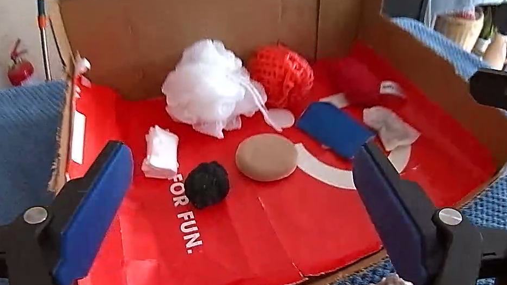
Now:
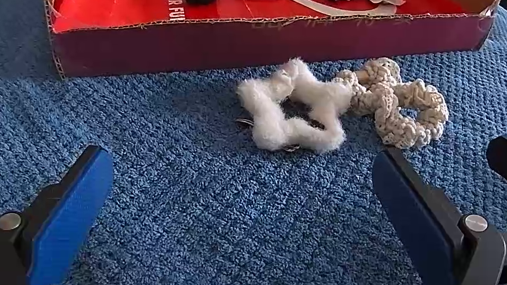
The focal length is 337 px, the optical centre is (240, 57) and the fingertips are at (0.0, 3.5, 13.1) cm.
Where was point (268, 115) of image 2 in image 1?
out of view
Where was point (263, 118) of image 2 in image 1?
out of view
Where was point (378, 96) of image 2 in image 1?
out of view
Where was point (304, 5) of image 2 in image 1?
[318, 177]
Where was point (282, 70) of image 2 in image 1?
out of view
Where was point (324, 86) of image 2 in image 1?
out of view
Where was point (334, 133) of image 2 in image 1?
out of view
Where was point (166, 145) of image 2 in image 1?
out of view
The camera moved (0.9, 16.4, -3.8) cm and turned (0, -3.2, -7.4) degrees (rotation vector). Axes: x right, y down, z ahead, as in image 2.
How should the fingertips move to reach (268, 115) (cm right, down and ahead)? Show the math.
Same point in image 1: out of view, so can't triangulate
Depth ≈ 17.1 cm
Right of the camera = (x - centre x) · depth / focal length = (268 - 240) · 17.1 / 337 = 1.4 cm
Down from the camera = (y - centre y) · depth / focal length = (115 - 57) · 17.1 / 337 = 2.9 cm
Offset = (right, down, depth) - fingertips = (1.4, 2.9, 17.1) - (0.0, 3.5, 13.1) = (1.4, -0.6, 4.0) cm
Between the fingers? no
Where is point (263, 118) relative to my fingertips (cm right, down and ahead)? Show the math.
Same point in image 1: out of view, so can't triangulate
Depth ≈ 17.0 cm
Right of the camera = (x - centre x) · depth / focal length = (263 - 240) · 17.0 / 337 = 1.2 cm
Down from the camera = (y - centre y) · depth / focal length = (118 - 57) · 17.0 / 337 = 3.1 cm
Offset = (right, down, depth) - fingertips = (1.2, 3.1, 17.0) - (0.0, 3.5, 13.1) = (1.2, -0.4, 3.9) cm
Between the fingers? no
